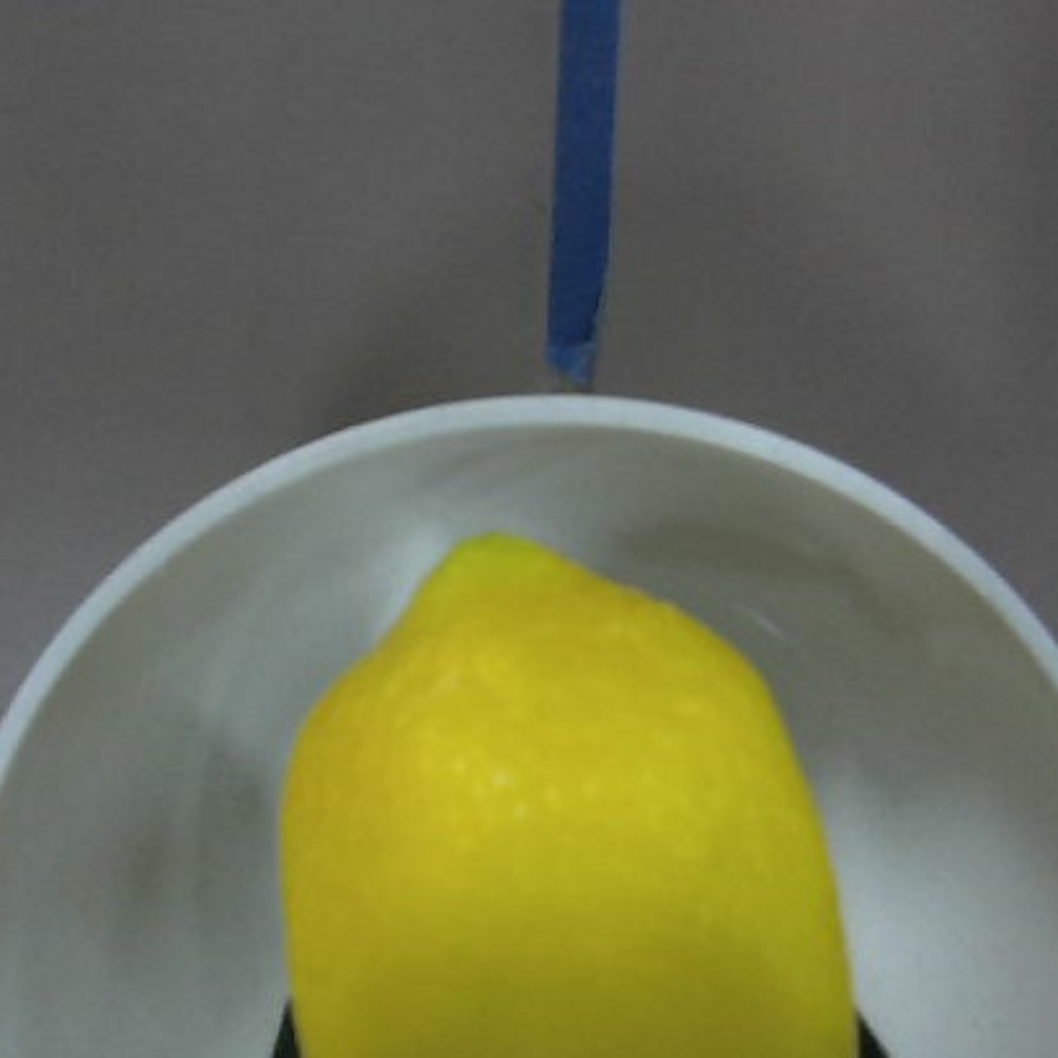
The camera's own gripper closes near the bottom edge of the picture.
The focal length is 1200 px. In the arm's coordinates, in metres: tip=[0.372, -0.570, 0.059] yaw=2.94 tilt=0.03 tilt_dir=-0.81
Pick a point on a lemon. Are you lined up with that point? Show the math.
Lemon: at (574, 891)
Where the gripper would land: (565, 1051)
Offset right in the picture ≈ 0.000 m
Offset up in the picture ≈ 0.033 m
Picture right, in the arm's axes = (cos(yaw), sin(yaw)) = (cos(2.94), sin(2.94)) = (-0.980, 0.200)
Picture up, in the arm's axes = (-sin(yaw), cos(yaw)) = (-0.200, -0.980)
Move = offset right × picture right + offset up × picture up = 0.000 × (-0.980, 0.200) + 0.033 × (-0.200, -0.980) = (-0.007, -0.032) m
Goal = tip + move = (0.372, -0.570) + (-0.007, -0.032) = (0.365, -0.602) m
Length of the move = √((-0.007)² + (-0.032)²) = 0.033 m
Lined up (within 0.02 m)? 0.033 ≥ 0.02, so no
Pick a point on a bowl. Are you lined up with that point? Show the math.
Bowl: at (140, 772)
Where the gripper would land: (565, 1051)
Offset right in the picture ≈ -0.061 m
Offset up in the picture ≈ 0.034 m
Picture right, in the arm's axes = (cos(yaw), sin(yaw)) = (cos(2.94), sin(2.94)) = (-0.980, 0.200)
Picture up, in the arm's axes = (-sin(yaw), cos(yaw)) = (-0.200, -0.980)
Move = offset right × picture right + offset up × picture up = -0.061 × (-0.980, 0.200) + 0.034 × (-0.200, -0.980) = (0.053, -0.046) m
Goal = tip + move = (0.372, -0.570) + (0.053, -0.046) = (0.425, -0.616) m
Length of the move = √(0.053² + (-0.046)²) = 0.070 m
Lined up (within 0.02 m)? 0.070 ≥ 0.02, so no
